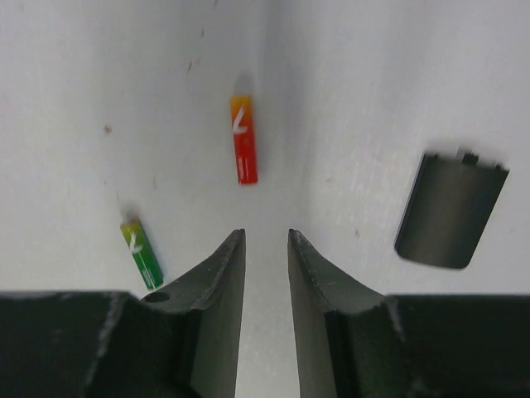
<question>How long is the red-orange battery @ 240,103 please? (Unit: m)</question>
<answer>approximately 0.04 m</answer>
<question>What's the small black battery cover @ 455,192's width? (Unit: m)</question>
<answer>approximately 0.04 m</answer>
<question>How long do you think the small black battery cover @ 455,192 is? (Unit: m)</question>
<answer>approximately 0.06 m</answer>
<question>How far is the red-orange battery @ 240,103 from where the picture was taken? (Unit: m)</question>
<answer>approximately 0.15 m</answer>
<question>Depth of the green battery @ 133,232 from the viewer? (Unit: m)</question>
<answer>approximately 0.18 m</answer>
